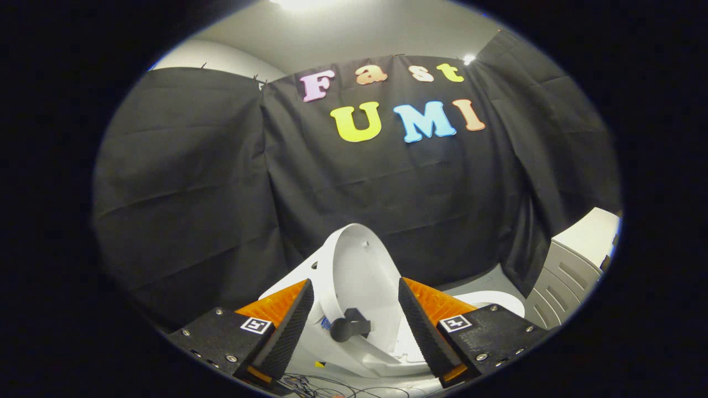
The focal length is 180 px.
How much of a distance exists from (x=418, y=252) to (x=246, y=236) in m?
1.006

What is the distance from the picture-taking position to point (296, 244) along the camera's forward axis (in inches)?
44.04

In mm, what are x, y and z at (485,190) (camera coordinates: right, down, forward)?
(803, -112, 947)

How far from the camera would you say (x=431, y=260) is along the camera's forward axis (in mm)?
1022

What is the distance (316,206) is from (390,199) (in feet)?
1.448

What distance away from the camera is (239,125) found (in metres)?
0.859

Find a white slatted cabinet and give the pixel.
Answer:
(569, 282)

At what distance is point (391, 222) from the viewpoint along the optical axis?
1.030m

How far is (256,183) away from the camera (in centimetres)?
96.7

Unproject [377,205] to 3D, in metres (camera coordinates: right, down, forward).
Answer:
(0.107, -0.003, 1.033)

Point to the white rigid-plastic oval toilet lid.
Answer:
(362, 276)

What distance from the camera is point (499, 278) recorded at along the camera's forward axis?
0.800m

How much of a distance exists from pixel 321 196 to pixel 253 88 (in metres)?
1.172

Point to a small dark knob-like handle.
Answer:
(349,327)

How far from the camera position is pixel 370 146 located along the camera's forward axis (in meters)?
1.016

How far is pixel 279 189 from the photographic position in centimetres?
105.3

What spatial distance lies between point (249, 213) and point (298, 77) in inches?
49.02
